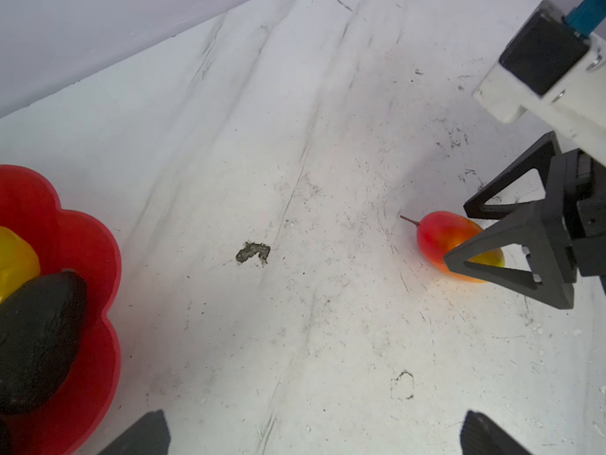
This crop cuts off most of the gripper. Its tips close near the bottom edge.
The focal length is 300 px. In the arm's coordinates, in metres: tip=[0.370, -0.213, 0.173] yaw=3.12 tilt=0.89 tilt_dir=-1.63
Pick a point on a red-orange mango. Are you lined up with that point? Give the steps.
Red-orange mango: pixel (438, 232)
Where the gripper would land if lowered vertically: (305, 416)
Gap right in the image ~ 0.111 m
Gap up in the image ~ 0.132 m
Image right, in the arm's axes = (cos(yaw), sin(yaw)) = (cos(3.12), sin(3.12)) = (-1.000, 0.022)
Image up, in the arm's axes = (-sin(yaw), cos(yaw)) = (-0.022, -1.000)
Move = gap right * image right + gap up * image up = 0.111 * (-1.000, 0.022) + 0.132 * (-0.022, -1.000) = (-0.114, -0.130) m
New position = tip + move = (0.370, -0.213) + (-0.114, -0.130) = (0.256, -0.343) m
Distance to move = sqrt((-0.114)**2 + (-0.130)**2) = 0.173 m
Lined up (within 0.02 m)? 0.173 >= 0.02, so no
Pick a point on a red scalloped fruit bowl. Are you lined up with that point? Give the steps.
Red scalloped fruit bowl: pixel (84, 239)
Where the gripper would land if lowered vertically: (305, 416)
Gap right in the image ~ -0.171 m
Gap up in the image ~ 0.116 m
Image right, in the arm's axes = (cos(yaw), sin(yaw)) = (cos(3.12), sin(3.12)) = (-1.000, 0.022)
Image up, in the arm's axes = (-sin(yaw), cos(yaw)) = (-0.022, -1.000)
Move = gap right * image right + gap up * image up = -0.171 * (-1.000, 0.022) + 0.116 * (-0.022, -1.000) = (0.168, -0.120) m
New position = tip + move = (0.370, -0.213) + (0.168, -0.120) = (0.538, -0.333) m
Distance to move = sqrt(0.168**2 + (-0.120)**2) = 0.206 m
Lined up (within 0.02 m)? 0.206 >= 0.02, so no
